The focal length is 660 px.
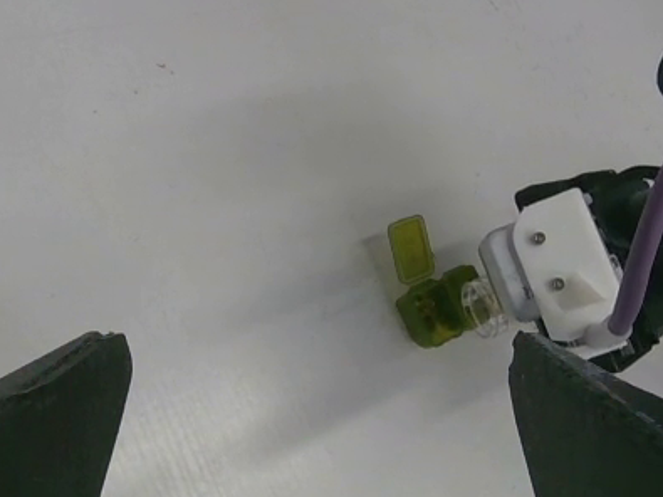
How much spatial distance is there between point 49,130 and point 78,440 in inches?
11.77

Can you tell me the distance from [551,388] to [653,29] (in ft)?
2.260

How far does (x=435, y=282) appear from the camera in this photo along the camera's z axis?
0.427 meters

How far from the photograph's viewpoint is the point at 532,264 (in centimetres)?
27.0

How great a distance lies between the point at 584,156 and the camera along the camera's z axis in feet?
1.869

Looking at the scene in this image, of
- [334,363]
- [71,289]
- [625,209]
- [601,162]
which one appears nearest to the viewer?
[625,209]

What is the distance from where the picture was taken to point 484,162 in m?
0.516

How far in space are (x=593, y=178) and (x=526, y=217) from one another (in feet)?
0.337

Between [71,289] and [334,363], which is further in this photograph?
[334,363]

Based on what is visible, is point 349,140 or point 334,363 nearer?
point 334,363

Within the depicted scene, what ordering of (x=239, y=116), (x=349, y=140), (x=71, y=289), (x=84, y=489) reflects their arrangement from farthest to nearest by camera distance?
(x=349, y=140), (x=239, y=116), (x=71, y=289), (x=84, y=489)

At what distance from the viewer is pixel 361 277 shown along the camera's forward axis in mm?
430

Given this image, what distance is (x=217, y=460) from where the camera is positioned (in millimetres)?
349

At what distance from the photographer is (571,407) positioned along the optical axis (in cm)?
11.1

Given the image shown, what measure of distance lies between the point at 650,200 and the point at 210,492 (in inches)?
10.12

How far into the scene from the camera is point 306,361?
0.392 metres

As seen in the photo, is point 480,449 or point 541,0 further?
point 541,0

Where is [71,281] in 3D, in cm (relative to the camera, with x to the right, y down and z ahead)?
(-14.0, 1.8, 35.0)

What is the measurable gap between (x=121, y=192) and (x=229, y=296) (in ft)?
0.285

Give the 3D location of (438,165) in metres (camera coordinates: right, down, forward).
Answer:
(0.080, -0.062, 0.495)

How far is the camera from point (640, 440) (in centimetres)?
8.7

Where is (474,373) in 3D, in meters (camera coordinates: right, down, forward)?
(0.095, 0.084, 0.442)

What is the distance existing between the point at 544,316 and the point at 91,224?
24.5 cm
